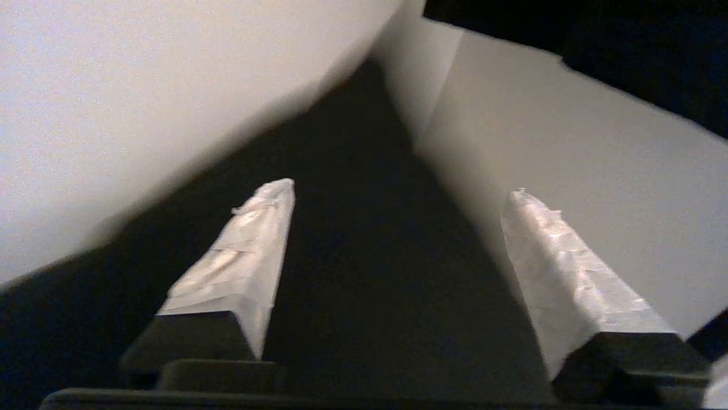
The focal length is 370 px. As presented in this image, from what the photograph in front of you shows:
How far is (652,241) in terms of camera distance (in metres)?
0.48

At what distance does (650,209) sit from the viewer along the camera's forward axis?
18.63 inches

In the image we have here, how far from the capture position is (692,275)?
453 mm

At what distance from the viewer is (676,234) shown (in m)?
0.46

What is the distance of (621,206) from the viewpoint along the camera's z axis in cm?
49.7
